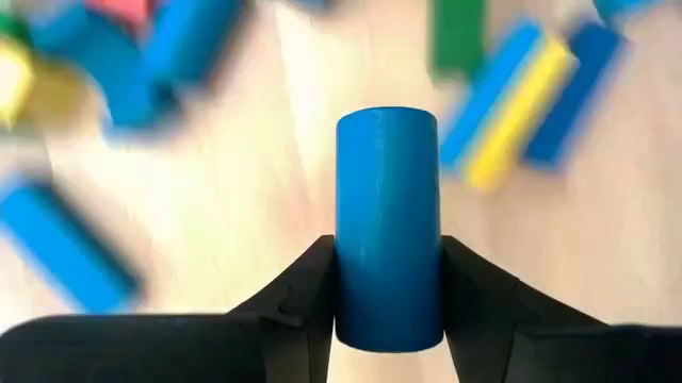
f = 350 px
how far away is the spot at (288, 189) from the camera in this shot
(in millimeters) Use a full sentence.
The depth of the spot at (288, 189) is 186 mm.

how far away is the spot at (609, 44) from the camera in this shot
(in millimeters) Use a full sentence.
The depth of the spot at (609, 44) is 160 mm.

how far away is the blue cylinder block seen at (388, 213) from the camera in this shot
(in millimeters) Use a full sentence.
The depth of the blue cylinder block seen at (388, 213) is 85 mm.

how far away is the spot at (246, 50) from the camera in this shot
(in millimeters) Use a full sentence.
The depth of the spot at (246, 50) is 179 mm.

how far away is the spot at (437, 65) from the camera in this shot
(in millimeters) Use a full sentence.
The depth of the spot at (437, 65) is 163 mm.

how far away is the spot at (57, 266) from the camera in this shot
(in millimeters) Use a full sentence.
The depth of the spot at (57, 266) is 178 mm.

